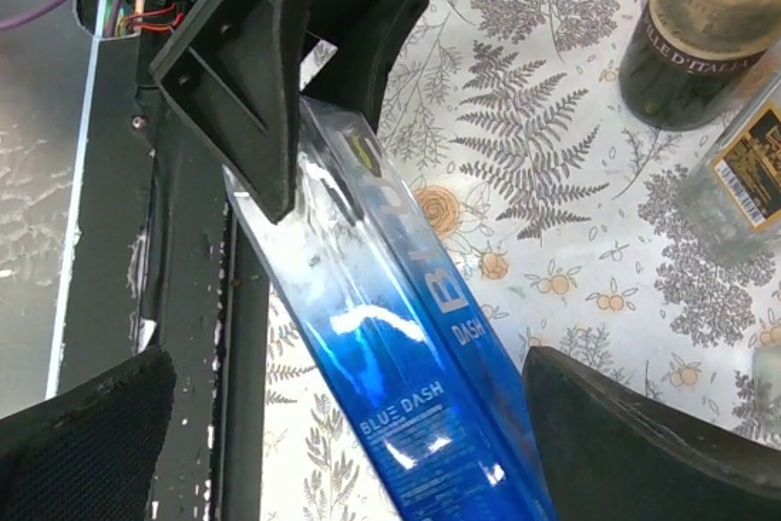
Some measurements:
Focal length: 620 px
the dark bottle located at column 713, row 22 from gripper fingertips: 11.3 in.
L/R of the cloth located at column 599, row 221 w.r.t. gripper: Right.
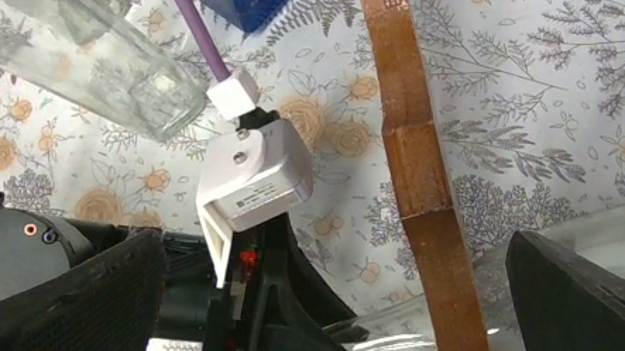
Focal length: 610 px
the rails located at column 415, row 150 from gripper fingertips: 1.6 in.
